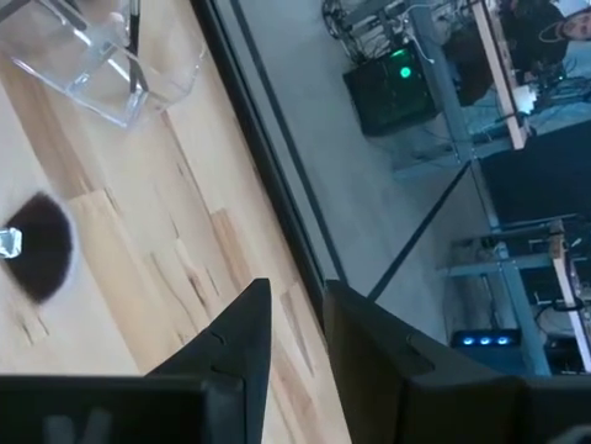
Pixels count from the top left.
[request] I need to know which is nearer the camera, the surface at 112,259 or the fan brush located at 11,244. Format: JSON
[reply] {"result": "fan brush located at 11,244"}
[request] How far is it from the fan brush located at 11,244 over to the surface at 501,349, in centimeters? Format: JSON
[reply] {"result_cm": 355.1}
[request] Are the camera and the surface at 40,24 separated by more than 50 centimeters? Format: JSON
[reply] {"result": false}
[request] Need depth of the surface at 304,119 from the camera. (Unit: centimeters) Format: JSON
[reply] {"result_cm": 239.8}
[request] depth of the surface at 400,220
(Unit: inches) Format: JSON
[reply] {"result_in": 125.1}
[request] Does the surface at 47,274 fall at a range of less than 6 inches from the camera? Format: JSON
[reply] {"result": false}
